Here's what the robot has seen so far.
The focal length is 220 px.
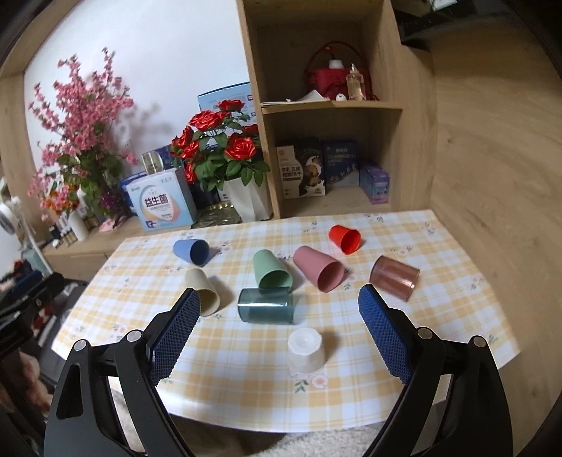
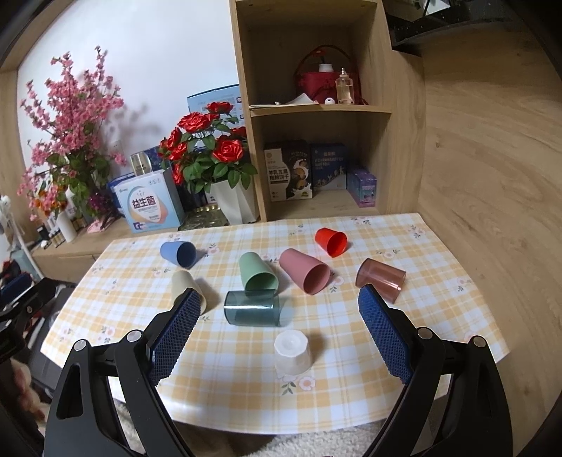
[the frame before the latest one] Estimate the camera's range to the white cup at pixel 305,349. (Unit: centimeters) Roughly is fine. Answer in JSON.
{"estimate_cm": 27}
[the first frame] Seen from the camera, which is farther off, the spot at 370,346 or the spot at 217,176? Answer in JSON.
{"estimate": "spot at 217,176"}
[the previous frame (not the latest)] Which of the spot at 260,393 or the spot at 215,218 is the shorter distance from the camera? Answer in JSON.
{"estimate": "spot at 260,393"}
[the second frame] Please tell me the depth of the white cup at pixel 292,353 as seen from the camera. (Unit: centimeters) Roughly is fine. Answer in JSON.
{"estimate_cm": 27}
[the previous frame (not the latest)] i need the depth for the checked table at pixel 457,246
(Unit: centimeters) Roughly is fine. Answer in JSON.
{"estimate_cm": 45}
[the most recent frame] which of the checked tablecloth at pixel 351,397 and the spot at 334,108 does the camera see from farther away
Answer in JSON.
{"estimate": "spot at 334,108"}
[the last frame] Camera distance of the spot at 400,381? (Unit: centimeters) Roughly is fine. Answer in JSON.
{"estimate_cm": 24}
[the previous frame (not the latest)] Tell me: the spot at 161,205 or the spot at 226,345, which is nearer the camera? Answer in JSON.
{"estimate": "spot at 226,345"}
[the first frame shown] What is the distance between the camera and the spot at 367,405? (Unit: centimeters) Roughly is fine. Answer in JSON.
{"estimate_cm": 22}
